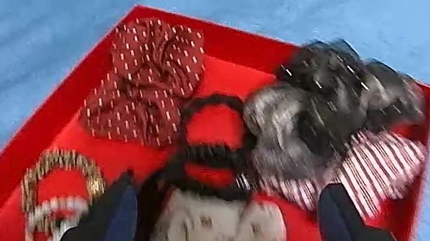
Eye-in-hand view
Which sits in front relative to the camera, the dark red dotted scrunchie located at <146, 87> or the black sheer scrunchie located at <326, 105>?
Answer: the black sheer scrunchie
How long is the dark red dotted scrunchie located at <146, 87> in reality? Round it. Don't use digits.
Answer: nine centimetres
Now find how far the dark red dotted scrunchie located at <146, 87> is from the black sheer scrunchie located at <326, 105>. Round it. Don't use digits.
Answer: twelve centimetres
